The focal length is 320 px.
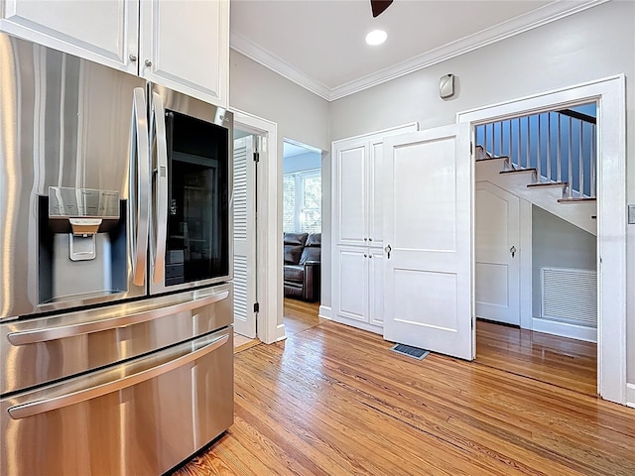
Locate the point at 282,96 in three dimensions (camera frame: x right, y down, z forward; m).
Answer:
(-0.36, -1.43, 3.28)

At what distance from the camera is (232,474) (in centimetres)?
152

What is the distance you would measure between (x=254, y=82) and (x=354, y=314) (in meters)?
2.63

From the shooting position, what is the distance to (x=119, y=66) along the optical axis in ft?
4.46

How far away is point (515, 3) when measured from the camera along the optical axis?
2.35 meters

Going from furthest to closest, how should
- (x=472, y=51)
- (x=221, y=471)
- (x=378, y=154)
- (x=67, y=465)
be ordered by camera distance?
(x=378, y=154) → (x=472, y=51) → (x=221, y=471) → (x=67, y=465)

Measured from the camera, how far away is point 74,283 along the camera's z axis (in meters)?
1.17

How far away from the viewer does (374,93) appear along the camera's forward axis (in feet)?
11.6

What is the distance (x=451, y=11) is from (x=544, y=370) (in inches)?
115

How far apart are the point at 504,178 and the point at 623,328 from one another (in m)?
2.07

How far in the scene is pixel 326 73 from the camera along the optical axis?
3.42 m

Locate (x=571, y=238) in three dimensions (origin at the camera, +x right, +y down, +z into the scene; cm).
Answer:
(270, 1, 346)

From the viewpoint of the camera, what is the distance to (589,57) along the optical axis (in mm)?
2297

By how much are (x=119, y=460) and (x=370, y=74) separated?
11.9ft

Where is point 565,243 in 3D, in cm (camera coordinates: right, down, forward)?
(267, 6, 349)

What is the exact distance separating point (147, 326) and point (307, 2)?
92.5 inches

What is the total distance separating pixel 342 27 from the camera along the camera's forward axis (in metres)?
2.61

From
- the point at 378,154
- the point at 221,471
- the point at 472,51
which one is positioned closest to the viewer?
the point at 221,471

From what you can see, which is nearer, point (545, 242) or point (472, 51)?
point (472, 51)

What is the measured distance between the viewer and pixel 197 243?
156 cm

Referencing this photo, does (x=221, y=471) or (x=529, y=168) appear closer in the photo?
(x=221, y=471)

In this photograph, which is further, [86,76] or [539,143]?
[539,143]

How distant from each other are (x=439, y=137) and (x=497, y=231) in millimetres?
1713
